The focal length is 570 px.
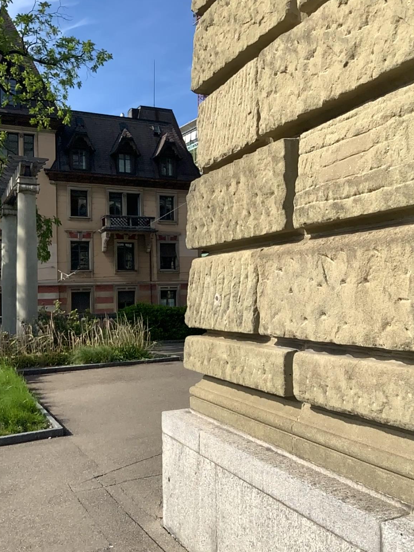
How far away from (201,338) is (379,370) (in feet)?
5.03

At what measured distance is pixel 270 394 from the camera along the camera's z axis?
2.82m

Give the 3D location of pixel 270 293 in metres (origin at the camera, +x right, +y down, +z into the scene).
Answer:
(0.31, 0.09, 2.75)

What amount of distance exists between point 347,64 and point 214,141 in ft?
4.15

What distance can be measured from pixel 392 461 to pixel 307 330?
0.64 m

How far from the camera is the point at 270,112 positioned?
280 cm

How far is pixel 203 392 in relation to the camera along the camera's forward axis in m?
3.45

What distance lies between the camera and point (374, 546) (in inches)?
75.3

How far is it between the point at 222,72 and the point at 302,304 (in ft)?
5.47

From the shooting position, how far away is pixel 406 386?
6.52ft

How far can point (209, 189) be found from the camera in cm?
339

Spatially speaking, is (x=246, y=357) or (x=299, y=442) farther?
(x=246, y=357)

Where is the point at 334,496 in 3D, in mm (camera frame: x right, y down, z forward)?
(493, 852, 2202)

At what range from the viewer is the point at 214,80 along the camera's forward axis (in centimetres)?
355

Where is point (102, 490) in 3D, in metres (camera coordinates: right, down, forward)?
(-0.80, 1.64, 4.37)

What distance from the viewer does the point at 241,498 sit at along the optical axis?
108 inches

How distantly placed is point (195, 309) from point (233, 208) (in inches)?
28.3

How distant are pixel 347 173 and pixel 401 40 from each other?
1.72 ft

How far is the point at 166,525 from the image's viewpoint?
3.58m
